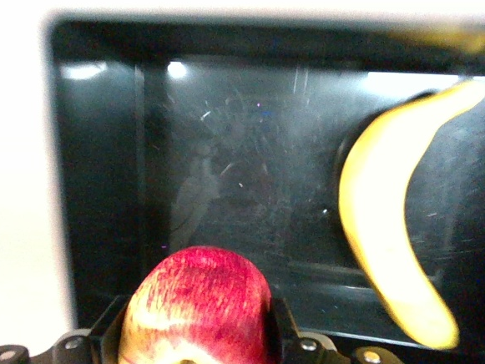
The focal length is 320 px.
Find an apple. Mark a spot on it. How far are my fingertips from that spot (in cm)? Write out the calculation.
Where the fingertips would meet: at (200, 321), depth ≈ 16.4 cm
Apple: at (194, 339), depth ≈ 12.0 cm
Ahead = object depth − fingertip depth = 12.0 − 16.4 = -4.4 cm
Right of the fingertips ≈ 0.1 cm
Down from the fingertips ≈ -1.0 cm
Distance = √(ahead² + right² + down²) = √((-4.4)² + 0.1² + (-1.0)²) = 4.5 cm
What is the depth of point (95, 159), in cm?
20.5
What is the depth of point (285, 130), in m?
0.24
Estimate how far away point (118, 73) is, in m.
0.22
